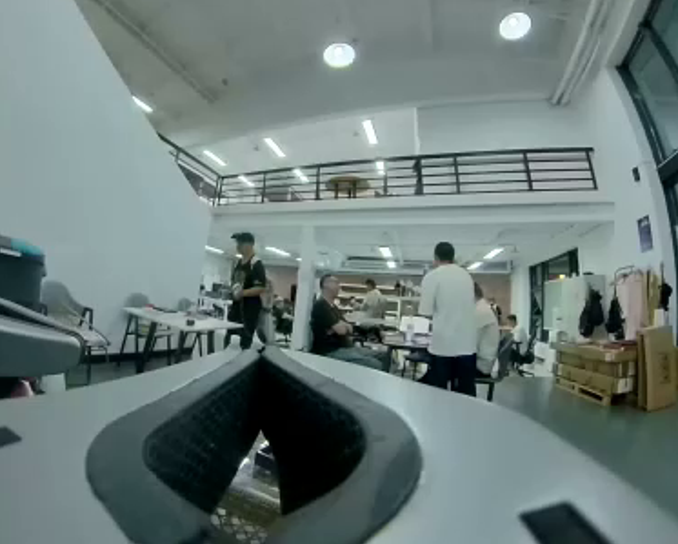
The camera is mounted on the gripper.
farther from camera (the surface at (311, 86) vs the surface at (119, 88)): the surface at (311, 86)
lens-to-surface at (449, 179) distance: 4.77 metres
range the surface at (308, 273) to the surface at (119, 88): 3.93 metres
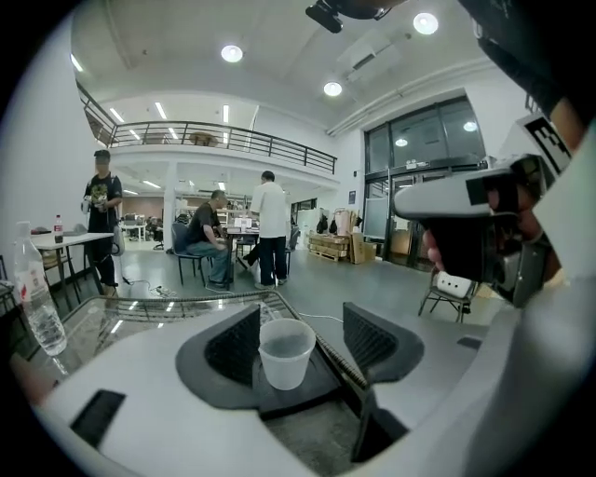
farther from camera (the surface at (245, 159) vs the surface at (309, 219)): the surface at (309, 219)
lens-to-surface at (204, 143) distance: 3.29 metres
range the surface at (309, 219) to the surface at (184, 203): 4.51 metres
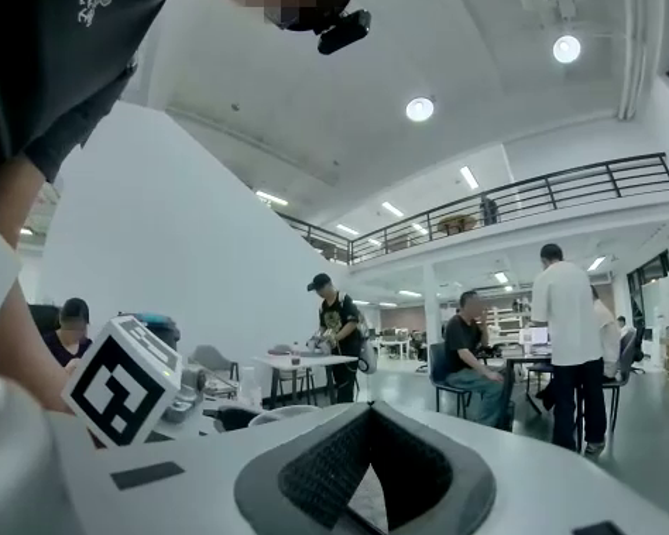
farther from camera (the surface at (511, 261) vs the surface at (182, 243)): the surface at (511, 261)
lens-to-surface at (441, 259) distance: 3.96 metres
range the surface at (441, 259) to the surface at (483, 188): 4.03 metres
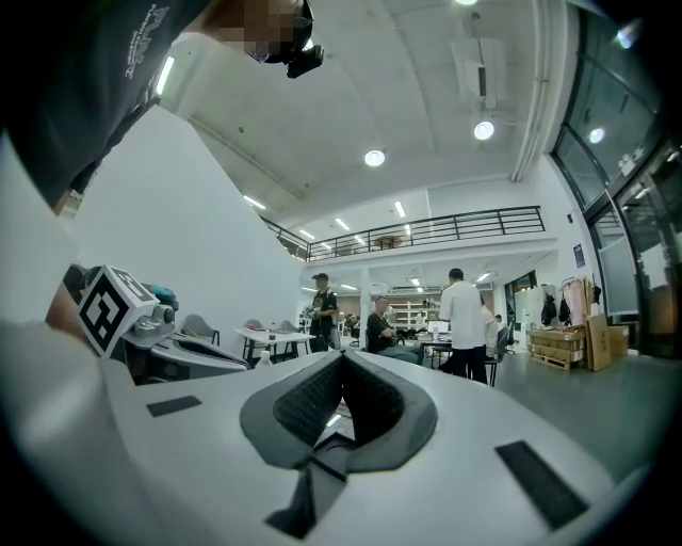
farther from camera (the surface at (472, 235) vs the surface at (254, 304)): the surface at (472, 235)
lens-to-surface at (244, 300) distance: 2.42 metres
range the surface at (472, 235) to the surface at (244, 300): 5.39 metres
